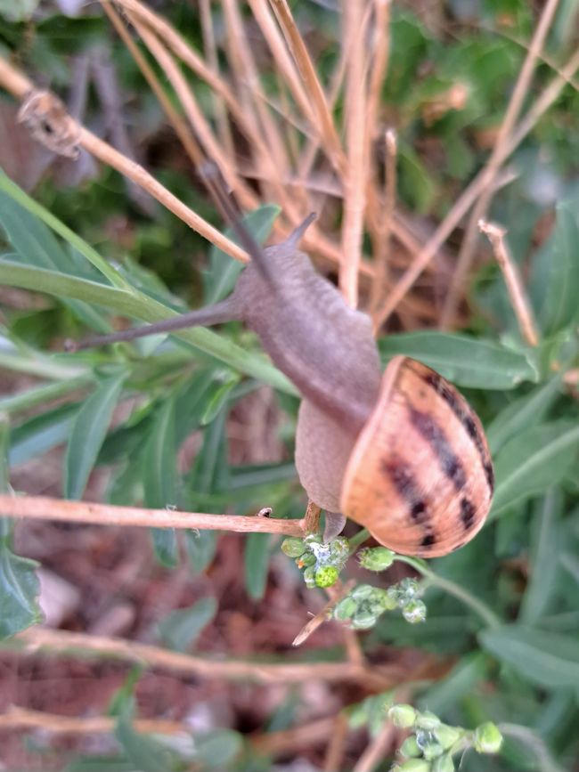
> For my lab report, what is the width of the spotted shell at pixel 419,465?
About 20 millimetres.
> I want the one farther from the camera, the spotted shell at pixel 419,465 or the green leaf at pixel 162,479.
The green leaf.
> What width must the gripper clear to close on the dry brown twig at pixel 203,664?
About 3 millimetres.
